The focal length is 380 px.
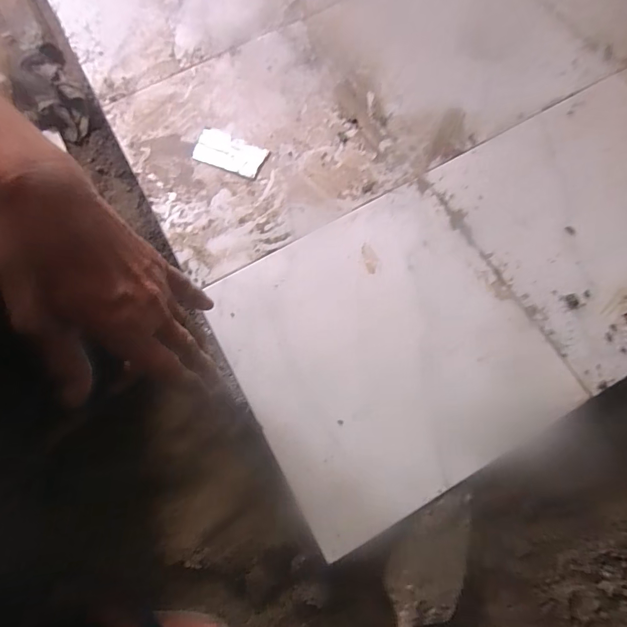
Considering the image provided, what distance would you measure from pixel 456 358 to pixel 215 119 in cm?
55.3

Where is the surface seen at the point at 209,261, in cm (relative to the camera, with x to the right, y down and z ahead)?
(-15.9, -7.8, 57.9)

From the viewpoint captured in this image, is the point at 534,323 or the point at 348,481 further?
the point at 534,323

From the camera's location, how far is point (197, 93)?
680 mm

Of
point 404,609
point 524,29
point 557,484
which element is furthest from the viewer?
point 524,29

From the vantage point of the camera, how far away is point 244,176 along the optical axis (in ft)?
2.03

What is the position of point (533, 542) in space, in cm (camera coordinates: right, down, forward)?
(29.1, 30.4, 50.6)

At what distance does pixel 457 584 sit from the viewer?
1.485 feet

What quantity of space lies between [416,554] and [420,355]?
0.797ft

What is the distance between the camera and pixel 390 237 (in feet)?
1.89

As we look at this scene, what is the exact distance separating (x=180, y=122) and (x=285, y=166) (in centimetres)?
20.8

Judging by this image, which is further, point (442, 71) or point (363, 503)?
point (442, 71)

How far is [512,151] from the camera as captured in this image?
0.62 meters

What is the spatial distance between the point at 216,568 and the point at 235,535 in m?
0.05

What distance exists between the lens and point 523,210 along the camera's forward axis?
0.58 metres

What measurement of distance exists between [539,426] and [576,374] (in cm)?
9.4

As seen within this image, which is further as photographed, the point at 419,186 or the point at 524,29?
the point at 524,29

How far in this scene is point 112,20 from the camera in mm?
740

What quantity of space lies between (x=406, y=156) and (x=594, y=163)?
292 millimetres

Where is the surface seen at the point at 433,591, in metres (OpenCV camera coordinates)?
(0.141, 0.327, 0.449)

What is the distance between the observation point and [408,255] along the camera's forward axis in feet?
1.86

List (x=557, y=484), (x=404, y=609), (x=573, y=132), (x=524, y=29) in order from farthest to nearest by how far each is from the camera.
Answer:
1. (x=524, y=29)
2. (x=573, y=132)
3. (x=557, y=484)
4. (x=404, y=609)

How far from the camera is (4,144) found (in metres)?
0.20
